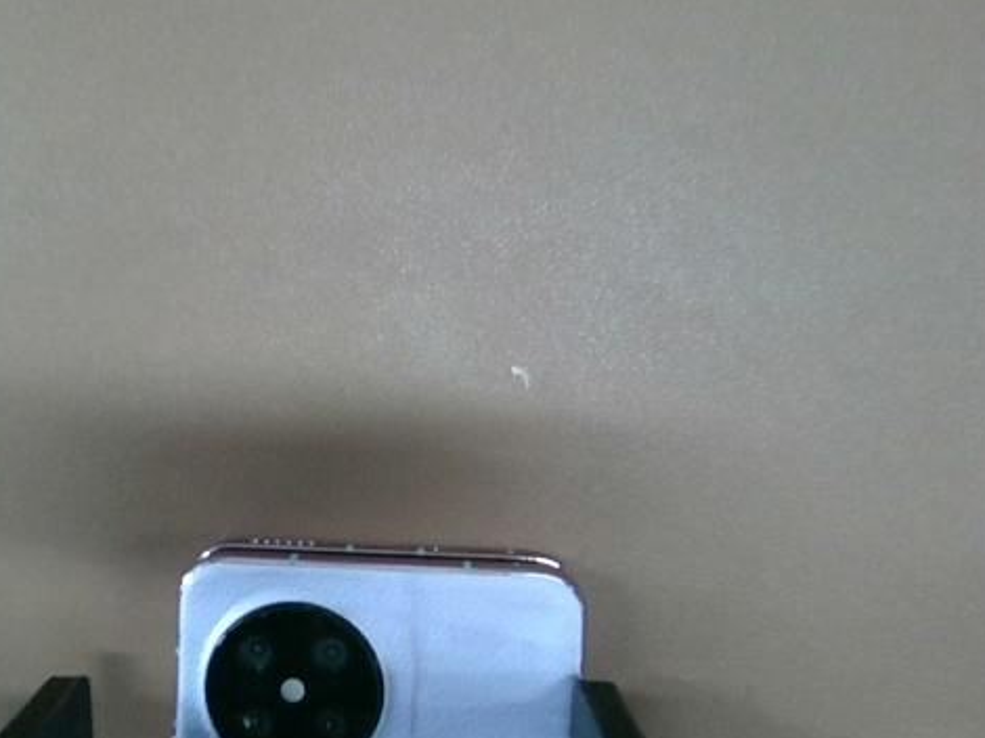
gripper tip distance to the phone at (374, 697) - 2.4 cm
